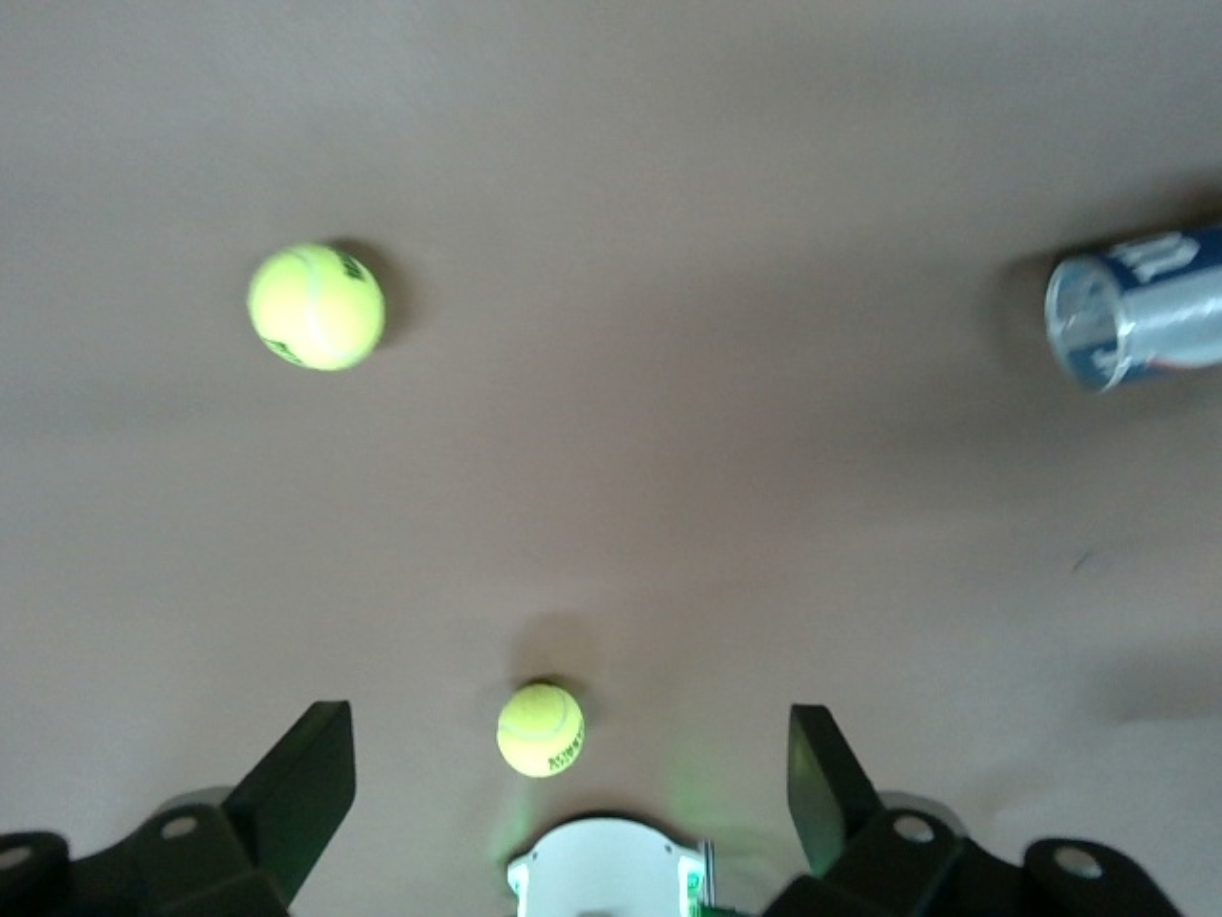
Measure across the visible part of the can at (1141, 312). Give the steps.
Actual span ≈ 7.3 cm
Opposite edges: (1125, 241), (1154, 369)
Apparent span = √((1154 - 1125)² + (369 - 241)²) = 131 px
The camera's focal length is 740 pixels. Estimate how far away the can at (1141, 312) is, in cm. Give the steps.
Distance from the camera = focal length · actual span / apparent span = 740 · 7.3 / 131 = 41.2 cm
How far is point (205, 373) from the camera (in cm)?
46.6
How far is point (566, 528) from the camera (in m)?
0.523
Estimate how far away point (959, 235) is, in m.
0.423
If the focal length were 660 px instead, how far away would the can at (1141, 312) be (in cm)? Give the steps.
Distance from the camera = focal length · actual span / apparent span = 660 · 7.3 / 131 = 36.8 cm
